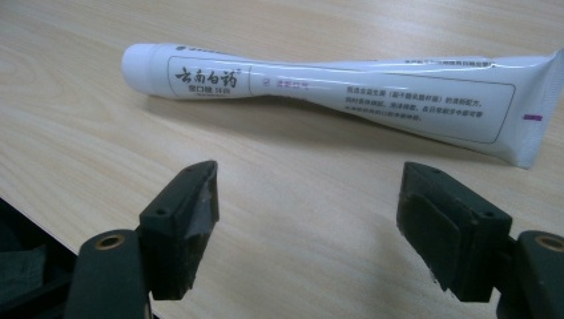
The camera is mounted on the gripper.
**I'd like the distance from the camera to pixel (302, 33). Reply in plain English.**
The distance between the lens and pixel (302, 33) is 184mm.

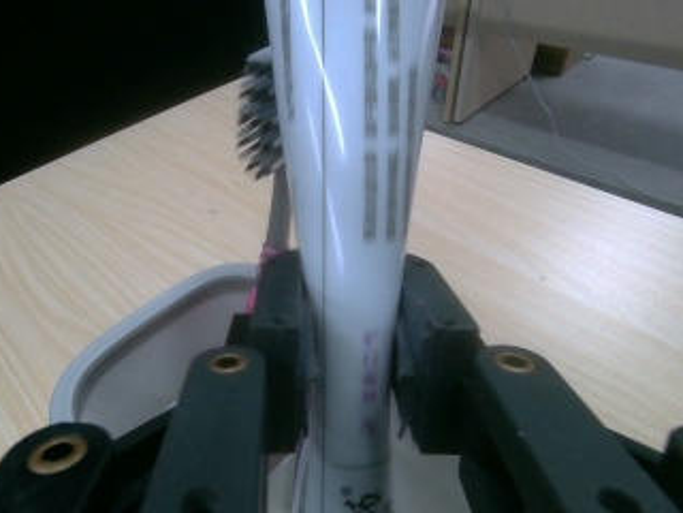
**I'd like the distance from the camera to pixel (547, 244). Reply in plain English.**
The distance between the lens and pixel (547, 244) is 323mm.

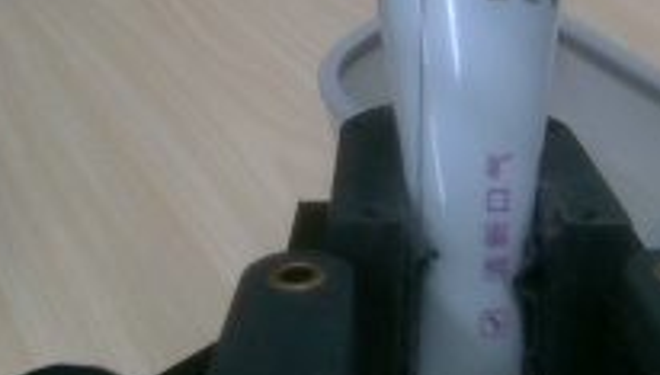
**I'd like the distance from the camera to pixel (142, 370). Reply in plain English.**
The distance between the lens and pixel (142, 370) is 294mm.

